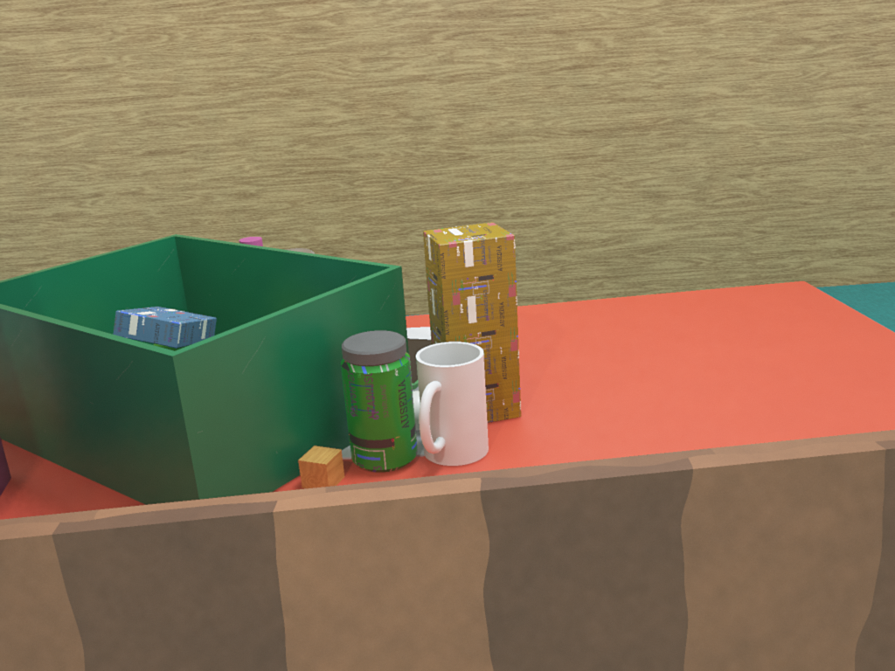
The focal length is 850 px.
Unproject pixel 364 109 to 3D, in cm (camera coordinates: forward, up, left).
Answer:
(330.0, 87.9, 32.1)

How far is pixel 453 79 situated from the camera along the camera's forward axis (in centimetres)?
327.1

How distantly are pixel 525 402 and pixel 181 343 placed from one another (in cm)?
39.3

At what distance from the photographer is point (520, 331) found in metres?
1.210

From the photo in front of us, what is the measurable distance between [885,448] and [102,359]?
63.9 centimetres

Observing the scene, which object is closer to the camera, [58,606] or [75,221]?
[58,606]

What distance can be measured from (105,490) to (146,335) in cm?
17.7

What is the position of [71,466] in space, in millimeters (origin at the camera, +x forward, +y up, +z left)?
(886, -137, 393)

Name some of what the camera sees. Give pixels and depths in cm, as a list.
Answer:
- jar (378, 400): 81.2 cm
- mug (453, 403): 82.5 cm

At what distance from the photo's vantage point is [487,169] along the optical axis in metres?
3.393

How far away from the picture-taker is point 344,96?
3.281 metres

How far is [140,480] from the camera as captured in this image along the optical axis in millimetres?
805

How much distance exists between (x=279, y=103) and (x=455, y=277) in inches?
103.89

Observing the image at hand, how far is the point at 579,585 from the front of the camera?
1.505 feet

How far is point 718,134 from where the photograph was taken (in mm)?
3373

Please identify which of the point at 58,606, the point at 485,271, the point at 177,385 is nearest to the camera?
the point at 58,606

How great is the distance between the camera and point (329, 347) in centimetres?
85.6
